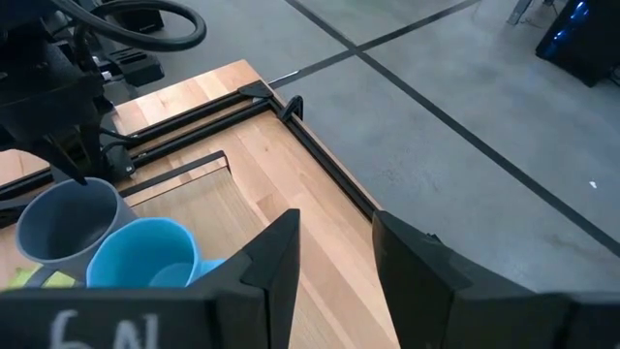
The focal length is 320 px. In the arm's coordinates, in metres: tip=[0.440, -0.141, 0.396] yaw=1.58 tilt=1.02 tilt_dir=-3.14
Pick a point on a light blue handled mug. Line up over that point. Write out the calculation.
Light blue handled mug: at (147, 256)
Spot straight below the gripper: below the picture
Gap right in the picture ~ -0.168 m
Gap up in the picture ~ 0.072 m
Picture right, in the arm's axes = (cos(yaw), sin(yaw)) = (cos(1.58), sin(1.58)) = (-0.009, 1.000)
Picture up, in the arm's axes = (-sin(yaw), cos(yaw)) = (-1.000, -0.009)
Move = gap right * picture right + gap up * picture up = -0.168 * (-0.009, 1.000) + 0.072 * (-1.000, -0.009) = (-0.070, -0.169) m
Goal = tip + move = (0.440, -0.141) + (-0.070, -0.169) = (0.370, -0.310) m
Distance to move = sqrt((-0.070)**2 + (-0.169)**2) = 0.183 m
Lined up already (within 0.02 m)? 0.183 >= 0.02, so no
